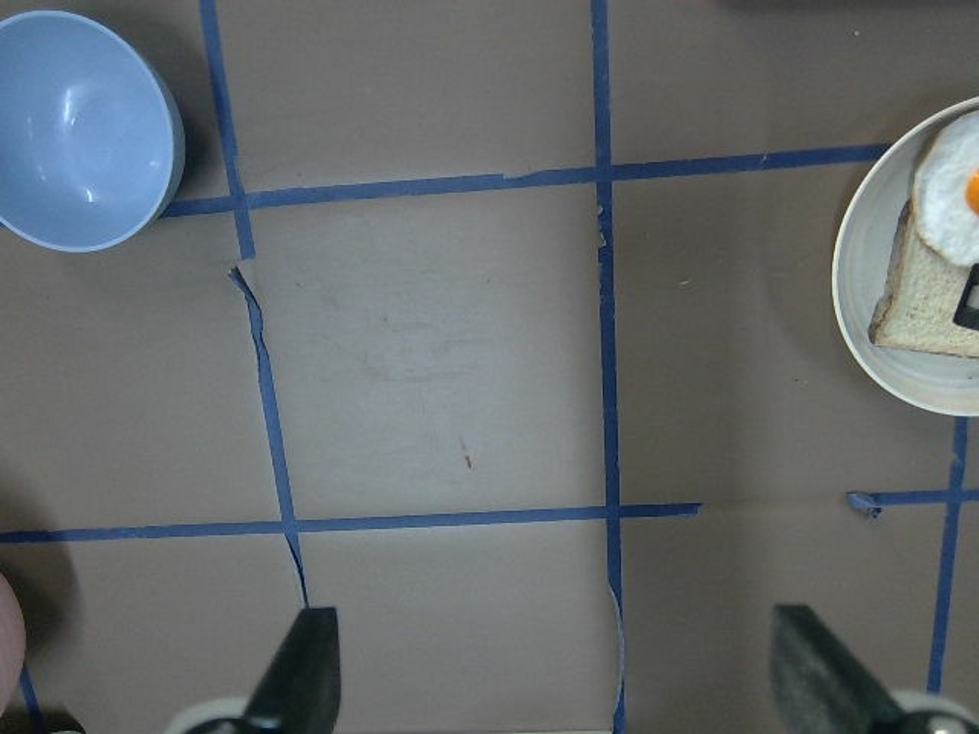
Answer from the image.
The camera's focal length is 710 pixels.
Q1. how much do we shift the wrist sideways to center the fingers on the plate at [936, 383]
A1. right 10.8 inches

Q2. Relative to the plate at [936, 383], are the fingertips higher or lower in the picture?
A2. lower

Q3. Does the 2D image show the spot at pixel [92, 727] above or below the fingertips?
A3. below

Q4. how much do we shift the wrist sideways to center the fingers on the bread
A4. right 10.0 inches

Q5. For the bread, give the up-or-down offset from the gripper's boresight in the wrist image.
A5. up 2.9 inches

